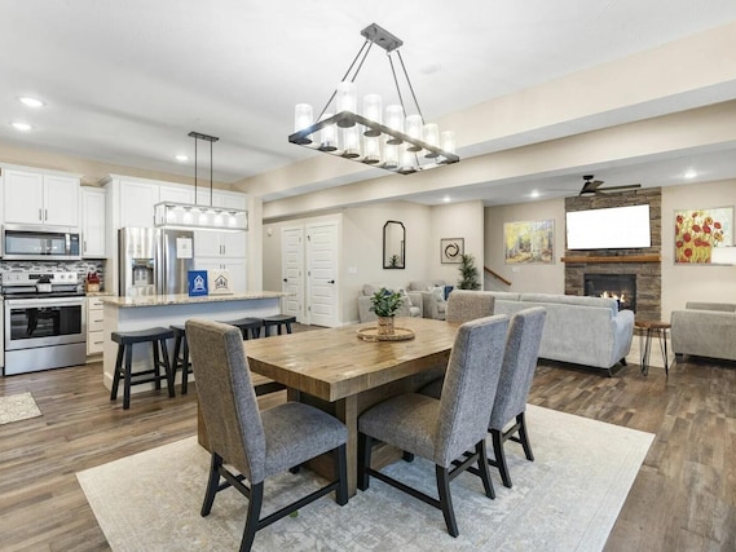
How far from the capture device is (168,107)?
3.68 metres

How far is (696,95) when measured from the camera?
2728 mm

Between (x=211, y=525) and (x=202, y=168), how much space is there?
5.23 meters

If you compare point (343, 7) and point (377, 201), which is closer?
point (343, 7)

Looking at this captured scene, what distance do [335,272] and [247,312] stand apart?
3126 millimetres

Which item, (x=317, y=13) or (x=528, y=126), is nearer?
(x=317, y=13)

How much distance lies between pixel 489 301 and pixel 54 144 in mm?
5274

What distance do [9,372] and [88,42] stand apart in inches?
150

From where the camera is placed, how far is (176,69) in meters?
2.97

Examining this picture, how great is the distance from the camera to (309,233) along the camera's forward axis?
27.1 feet

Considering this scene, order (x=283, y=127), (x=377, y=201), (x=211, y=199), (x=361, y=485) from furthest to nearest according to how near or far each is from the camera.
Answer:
(x=377, y=201) → (x=211, y=199) → (x=283, y=127) → (x=361, y=485)

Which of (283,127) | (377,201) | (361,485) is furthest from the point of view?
(377,201)

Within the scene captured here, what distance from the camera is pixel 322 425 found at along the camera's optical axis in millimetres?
1914

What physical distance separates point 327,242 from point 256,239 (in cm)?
181

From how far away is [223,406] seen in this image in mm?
1661

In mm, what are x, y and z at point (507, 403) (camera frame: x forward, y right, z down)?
(2237, 764, 703)

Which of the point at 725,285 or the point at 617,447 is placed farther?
the point at 725,285

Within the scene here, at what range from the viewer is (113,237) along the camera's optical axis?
523 centimetres

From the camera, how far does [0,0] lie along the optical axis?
2194 mm

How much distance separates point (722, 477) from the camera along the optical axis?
94.1 inches

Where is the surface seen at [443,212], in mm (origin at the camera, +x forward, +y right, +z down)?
(9469, 1738, -1476)

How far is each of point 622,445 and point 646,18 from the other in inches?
107

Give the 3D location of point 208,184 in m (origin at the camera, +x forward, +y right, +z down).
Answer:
(6.44, -2.57, -1.48)
